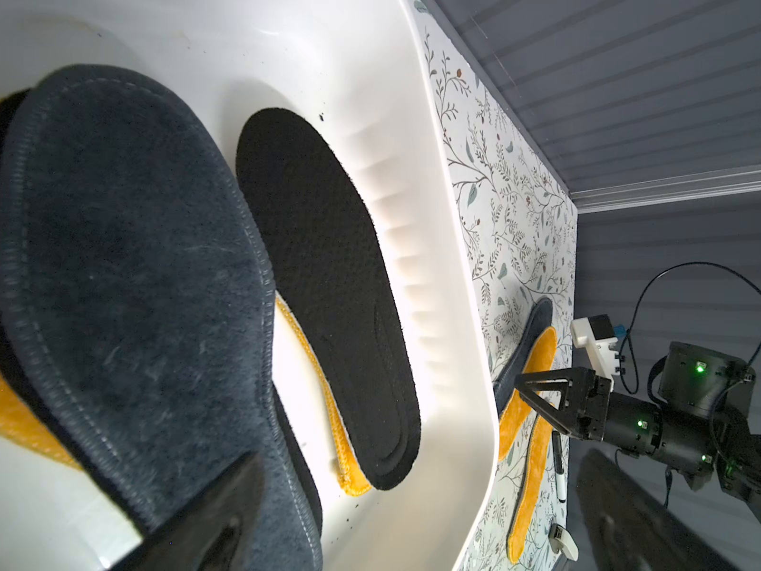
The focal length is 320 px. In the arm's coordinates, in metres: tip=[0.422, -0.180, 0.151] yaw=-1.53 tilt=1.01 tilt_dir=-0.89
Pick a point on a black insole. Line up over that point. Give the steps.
Black insole: pixel (307, 207)
Where the gripper would land: (266, 407)
Gap right in the image ≈ 0.024 m
Gap up in the image ≈ 0.098 m
Image right, in the arm's axes = (cos(yaw), sin(yaw)) = (cos(-1.53), sin(-1.53)) = (0.041, -0.999)
Image up, in the arm's axes = (-sin(yaw), cos(yaw)) = (0.999, 0.041)
Move = gap right × image right + gap up × image up = 0.024 × (0.041, -0.999) + 0.098 × (0.999, 0.041) = (0.099, -0.020) m
Target = tip + move = (0.422, -0.180) + (0.099, -0.020) = (0.521, -0.200) m
Distance to move = √(0.099² + (-0.020)²) = 0.101 m
Already lined up (within 0.02 m)? 0.101 ≥ 0.02, so no
